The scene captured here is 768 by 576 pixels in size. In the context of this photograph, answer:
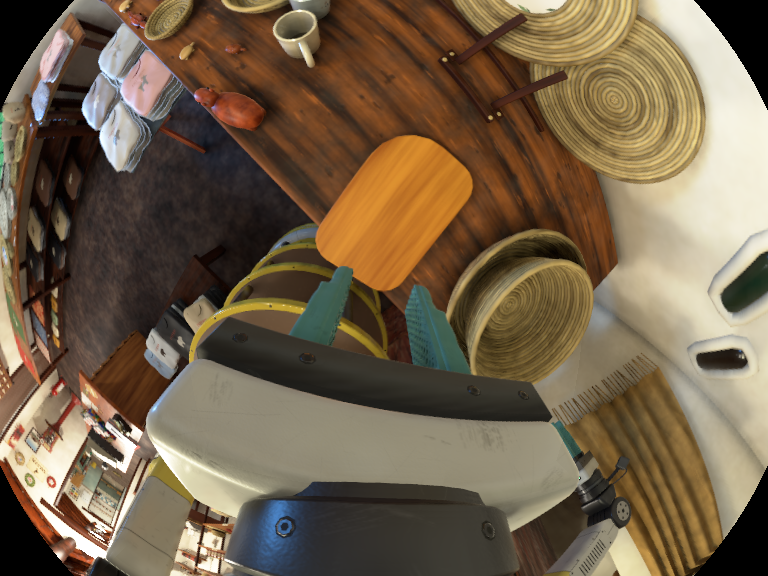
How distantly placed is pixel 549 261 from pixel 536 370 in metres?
0.265

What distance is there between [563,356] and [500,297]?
10.55 inches

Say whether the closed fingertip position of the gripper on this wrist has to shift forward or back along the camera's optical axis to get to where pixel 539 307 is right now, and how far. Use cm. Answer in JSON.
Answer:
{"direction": "forward", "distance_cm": 31.8}

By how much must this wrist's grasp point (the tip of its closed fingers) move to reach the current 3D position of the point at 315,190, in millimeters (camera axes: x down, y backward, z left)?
(-157, -188, 106)

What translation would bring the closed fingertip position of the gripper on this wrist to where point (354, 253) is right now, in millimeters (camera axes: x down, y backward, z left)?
(-58, -223, 45)

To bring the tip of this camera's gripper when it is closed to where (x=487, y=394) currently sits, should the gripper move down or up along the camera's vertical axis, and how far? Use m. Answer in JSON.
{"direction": "down", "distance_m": 0.031}

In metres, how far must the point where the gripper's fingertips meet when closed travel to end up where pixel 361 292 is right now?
0.550

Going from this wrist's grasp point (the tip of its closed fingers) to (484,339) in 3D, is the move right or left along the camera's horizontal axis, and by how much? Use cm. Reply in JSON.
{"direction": "right", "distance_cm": 22.2}

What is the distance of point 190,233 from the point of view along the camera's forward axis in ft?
3.897

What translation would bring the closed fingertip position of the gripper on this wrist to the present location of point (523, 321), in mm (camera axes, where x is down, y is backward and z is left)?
(74, -330, -319)

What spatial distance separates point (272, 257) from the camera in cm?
88.4

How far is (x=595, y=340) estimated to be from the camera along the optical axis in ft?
2.252

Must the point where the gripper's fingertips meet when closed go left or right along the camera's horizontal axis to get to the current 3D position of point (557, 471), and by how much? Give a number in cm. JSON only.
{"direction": "right", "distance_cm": 4.7}

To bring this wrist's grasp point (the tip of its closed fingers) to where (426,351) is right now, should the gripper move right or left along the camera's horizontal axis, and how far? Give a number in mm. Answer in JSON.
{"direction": "right", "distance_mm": 23}

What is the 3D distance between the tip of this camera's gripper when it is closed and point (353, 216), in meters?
0.232

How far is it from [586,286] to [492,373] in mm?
251

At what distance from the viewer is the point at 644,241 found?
368mm

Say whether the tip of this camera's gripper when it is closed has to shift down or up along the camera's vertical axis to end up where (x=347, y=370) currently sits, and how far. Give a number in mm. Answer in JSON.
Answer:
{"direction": "down", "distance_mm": 20}

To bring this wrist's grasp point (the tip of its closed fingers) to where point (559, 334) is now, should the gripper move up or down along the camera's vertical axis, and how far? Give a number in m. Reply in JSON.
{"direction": "down", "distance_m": 0.099}

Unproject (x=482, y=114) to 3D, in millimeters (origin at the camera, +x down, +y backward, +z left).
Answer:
(-290, -336, -165)
